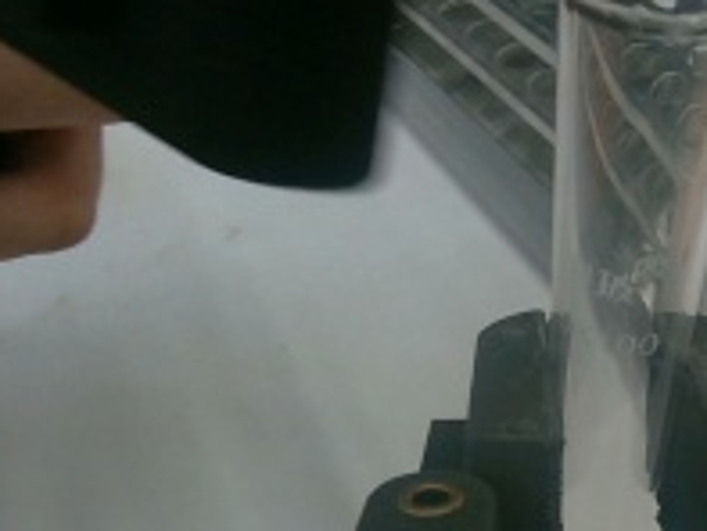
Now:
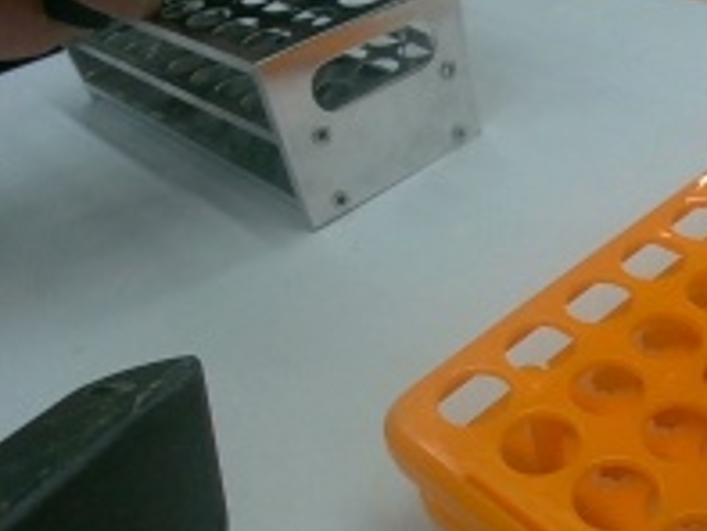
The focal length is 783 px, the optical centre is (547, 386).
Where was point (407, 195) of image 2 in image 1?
out of view
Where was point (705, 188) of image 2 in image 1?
out of view
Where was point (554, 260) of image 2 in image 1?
out of view
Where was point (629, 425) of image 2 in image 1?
out of view
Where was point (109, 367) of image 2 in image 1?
out of view
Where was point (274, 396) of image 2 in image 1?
out of view
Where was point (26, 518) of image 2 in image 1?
on the gripper
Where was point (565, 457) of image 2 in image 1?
out of view
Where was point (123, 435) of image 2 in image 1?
on the gripper
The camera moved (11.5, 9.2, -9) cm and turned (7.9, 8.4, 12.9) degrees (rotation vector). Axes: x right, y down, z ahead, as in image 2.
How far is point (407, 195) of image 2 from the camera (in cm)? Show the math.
Same point in image 1: out of view, so can't triangulate
Depth by eye ≈ 35.2 cm
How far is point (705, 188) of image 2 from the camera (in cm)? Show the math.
Same point in image 1: out of view, so can't triangulate
Depth by eye ≈ 23.9 cm
